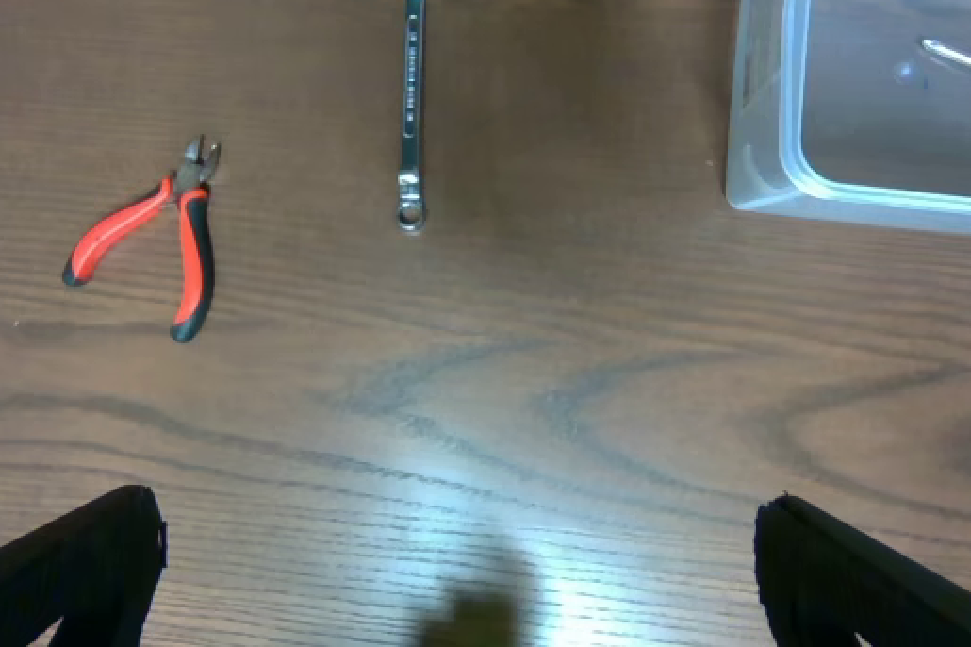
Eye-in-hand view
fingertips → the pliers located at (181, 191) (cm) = 29.9
